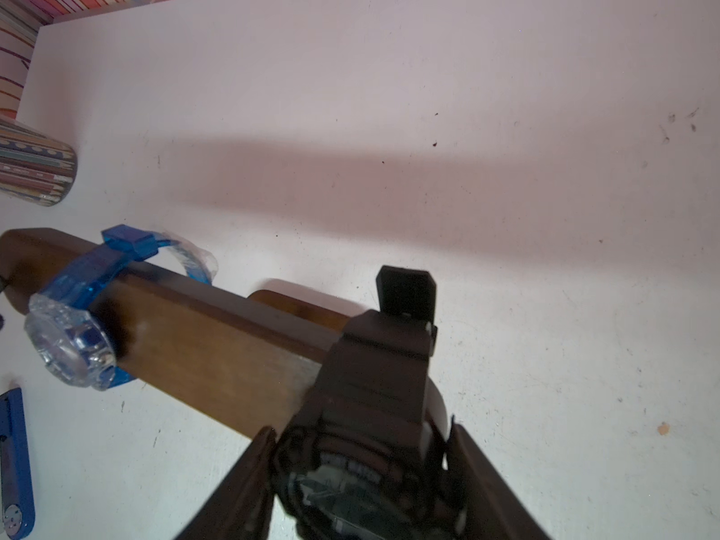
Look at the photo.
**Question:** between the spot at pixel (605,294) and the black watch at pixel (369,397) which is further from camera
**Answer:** The spot at pixel (605,294).

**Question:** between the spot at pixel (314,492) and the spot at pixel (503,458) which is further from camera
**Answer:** The spot at pixel (503,458).

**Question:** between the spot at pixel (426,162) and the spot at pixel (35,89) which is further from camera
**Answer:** The spot at pixel (35,89).

